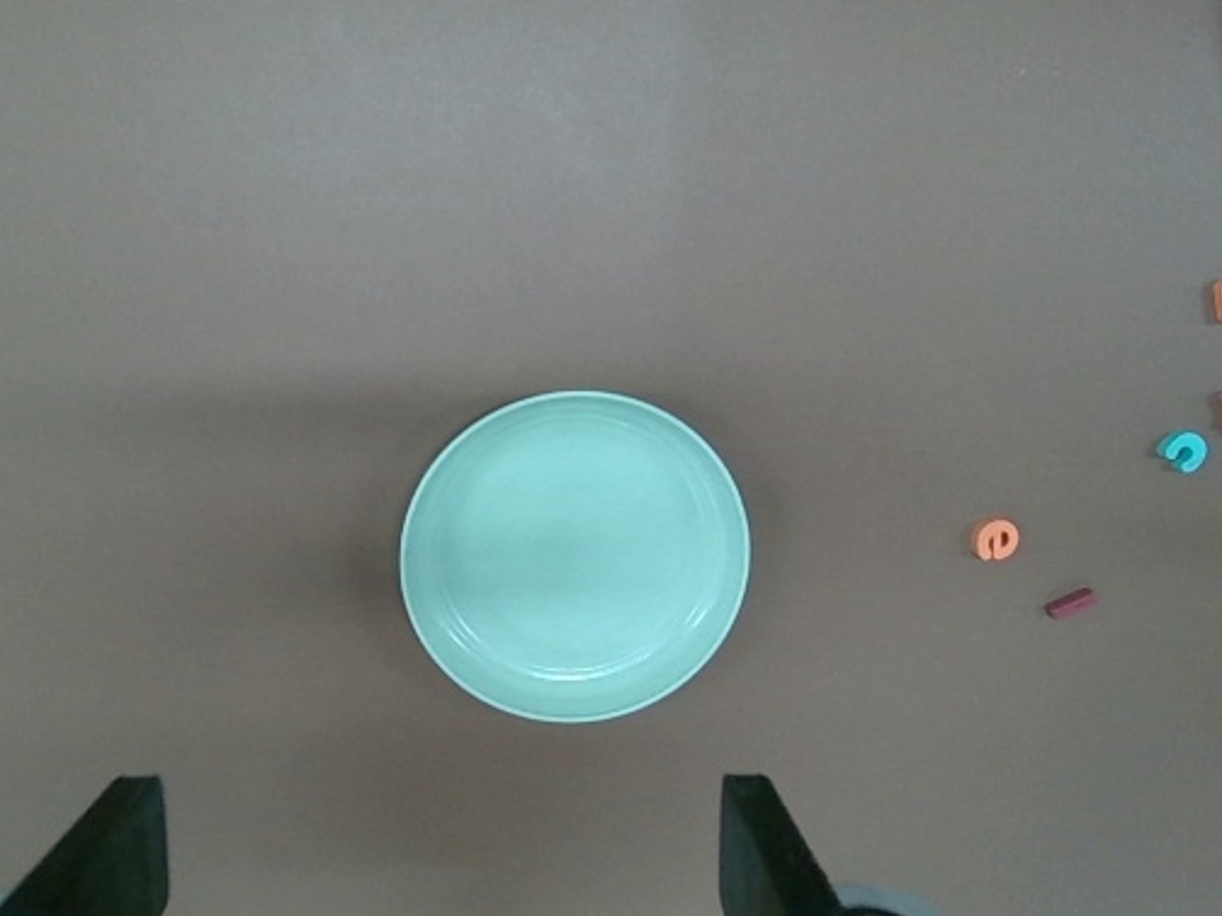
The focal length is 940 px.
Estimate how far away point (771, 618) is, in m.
0.571
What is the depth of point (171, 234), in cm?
50.5
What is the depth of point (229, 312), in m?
0.515
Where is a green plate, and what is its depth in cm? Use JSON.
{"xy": [576, 545], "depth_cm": 54.9}
